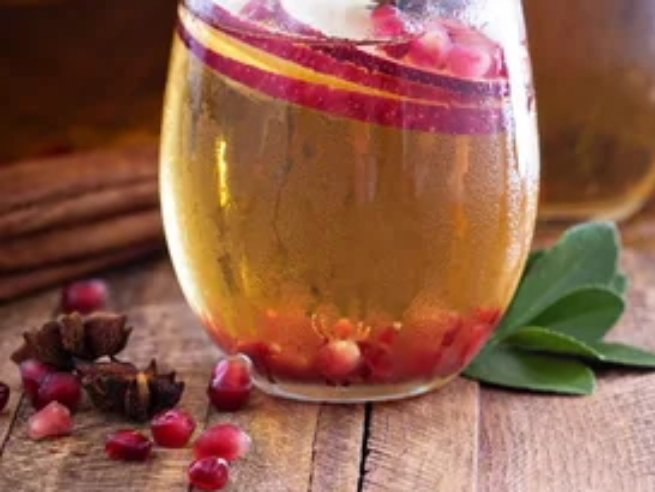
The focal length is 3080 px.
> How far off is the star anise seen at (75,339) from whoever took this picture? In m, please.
roughly 0.723 meters
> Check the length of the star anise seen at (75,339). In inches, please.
roughly 1.1 inches
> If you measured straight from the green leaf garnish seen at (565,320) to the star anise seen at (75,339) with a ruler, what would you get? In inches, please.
roughly 4.6 inches
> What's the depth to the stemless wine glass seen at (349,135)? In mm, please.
roughly 676 millimeters
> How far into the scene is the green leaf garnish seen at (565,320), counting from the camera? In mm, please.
roughly 745 millimeters
